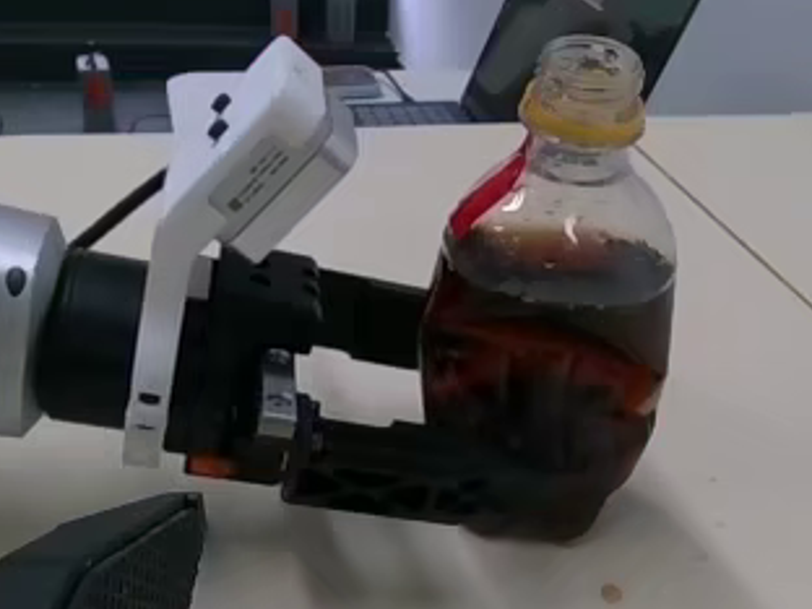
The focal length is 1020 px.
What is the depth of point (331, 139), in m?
0.236
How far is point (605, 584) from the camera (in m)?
0.297
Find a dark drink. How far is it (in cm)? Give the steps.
Pixel: (547, 329)
Opposite edges: (424, 370), (657, 393)
Size in pixels = sqrt((657 - 424)^2 + (393 - 370)^2) = 234 px
Physical size ≈ 6.6 cm
Depth = focal length * physical size / size in pixels = 1020 * 6.6 / 234 = 28.8 cm
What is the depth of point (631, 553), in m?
0.308
